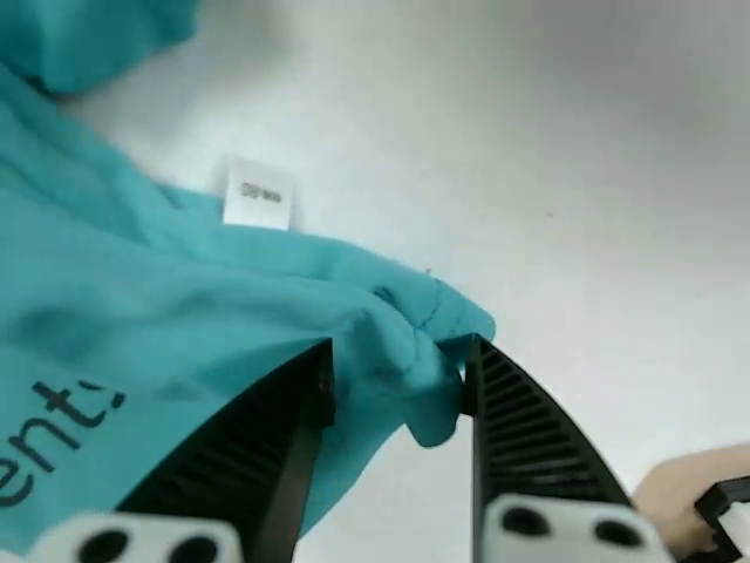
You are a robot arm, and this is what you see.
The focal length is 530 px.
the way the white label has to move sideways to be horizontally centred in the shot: right.
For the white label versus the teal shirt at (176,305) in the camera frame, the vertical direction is up.
